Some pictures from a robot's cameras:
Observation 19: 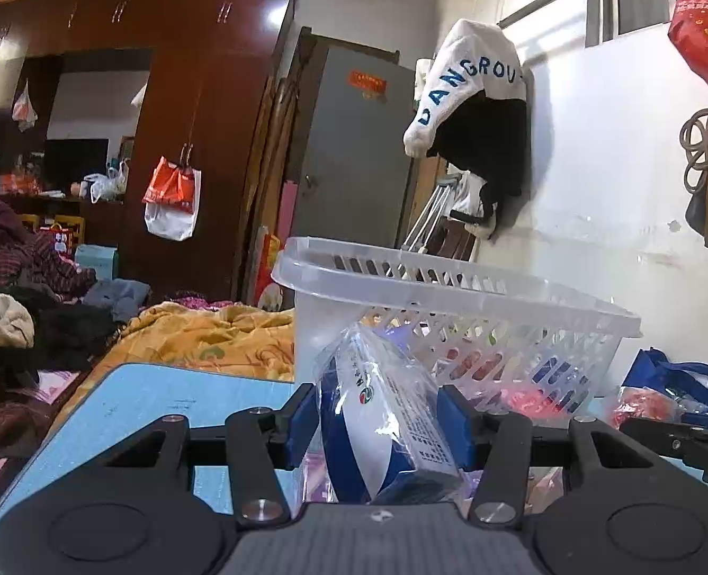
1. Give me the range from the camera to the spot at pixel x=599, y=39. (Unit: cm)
94.0
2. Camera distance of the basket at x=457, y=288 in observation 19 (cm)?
22.2
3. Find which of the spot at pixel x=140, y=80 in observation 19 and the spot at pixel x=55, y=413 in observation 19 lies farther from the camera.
spot at pixel x=140, y=80 in observation 19
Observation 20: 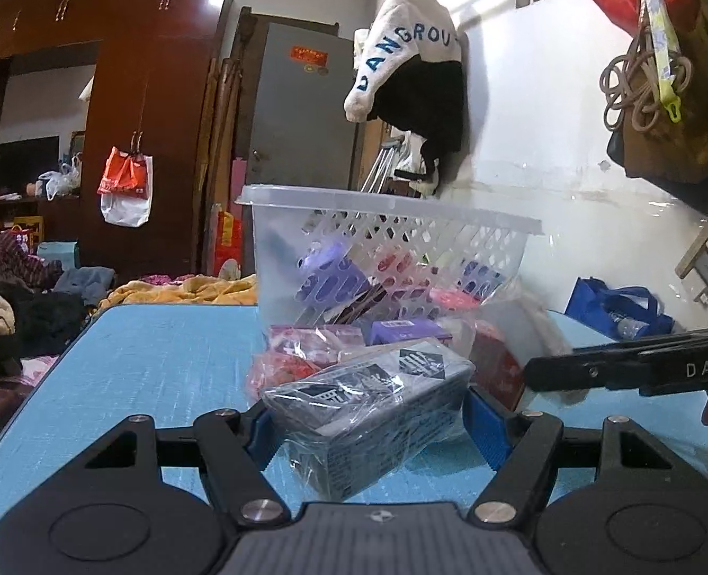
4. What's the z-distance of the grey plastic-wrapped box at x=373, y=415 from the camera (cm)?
11.5
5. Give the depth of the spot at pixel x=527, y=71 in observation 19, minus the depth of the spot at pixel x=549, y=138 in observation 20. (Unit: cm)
35.7
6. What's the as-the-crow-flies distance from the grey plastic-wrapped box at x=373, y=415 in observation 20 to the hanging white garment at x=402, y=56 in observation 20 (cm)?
138.3
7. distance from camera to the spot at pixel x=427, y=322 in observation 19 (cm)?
22.9
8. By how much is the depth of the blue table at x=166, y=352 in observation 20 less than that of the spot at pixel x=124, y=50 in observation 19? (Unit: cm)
164.2
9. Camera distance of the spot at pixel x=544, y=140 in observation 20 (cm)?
102.1
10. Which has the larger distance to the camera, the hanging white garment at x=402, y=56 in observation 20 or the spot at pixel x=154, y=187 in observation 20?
spot at pixel x=154, y=187 in observation 20
